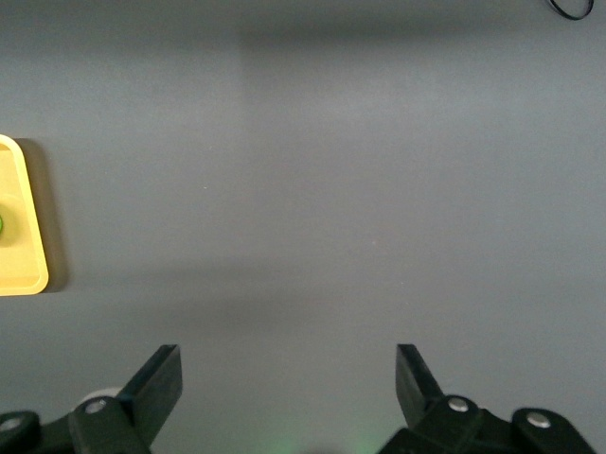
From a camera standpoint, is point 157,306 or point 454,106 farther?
point 157,306

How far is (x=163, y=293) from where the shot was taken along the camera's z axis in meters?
0.64

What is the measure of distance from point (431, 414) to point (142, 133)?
0.61 meters

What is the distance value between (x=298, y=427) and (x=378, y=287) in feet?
1.04

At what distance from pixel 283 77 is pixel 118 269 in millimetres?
429

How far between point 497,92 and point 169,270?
61.0cm

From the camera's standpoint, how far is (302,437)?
0.70m

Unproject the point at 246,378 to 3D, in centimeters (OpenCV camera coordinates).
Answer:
(-10.8, 27.8, 67.4)

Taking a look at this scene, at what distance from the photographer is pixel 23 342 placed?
2.193 ft

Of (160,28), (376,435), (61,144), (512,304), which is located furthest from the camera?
(376,435)

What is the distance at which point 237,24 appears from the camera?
0.56m

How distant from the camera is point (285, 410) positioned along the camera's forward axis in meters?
0.69

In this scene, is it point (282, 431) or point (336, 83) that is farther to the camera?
point (282, 431)

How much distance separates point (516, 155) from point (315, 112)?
330mm

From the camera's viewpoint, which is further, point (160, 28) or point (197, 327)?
point (197, 327)

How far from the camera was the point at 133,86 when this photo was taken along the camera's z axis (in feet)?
1.89

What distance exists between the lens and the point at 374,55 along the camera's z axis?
56.1 centimetres

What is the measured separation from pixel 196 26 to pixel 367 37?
0.863ft

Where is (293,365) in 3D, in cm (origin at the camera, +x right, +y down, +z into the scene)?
(-2.3, 25.0, 66.6)

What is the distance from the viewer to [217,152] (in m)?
0.59

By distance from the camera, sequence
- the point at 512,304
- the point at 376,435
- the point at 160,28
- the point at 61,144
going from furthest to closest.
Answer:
1. the point at 376,435
2. the point at 512,304
3. the point at 61,144
4. the point at 160,28

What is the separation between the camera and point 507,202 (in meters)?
0.60

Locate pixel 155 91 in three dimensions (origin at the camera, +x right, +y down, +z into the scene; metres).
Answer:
(-0.237, -0.218, 0.577)
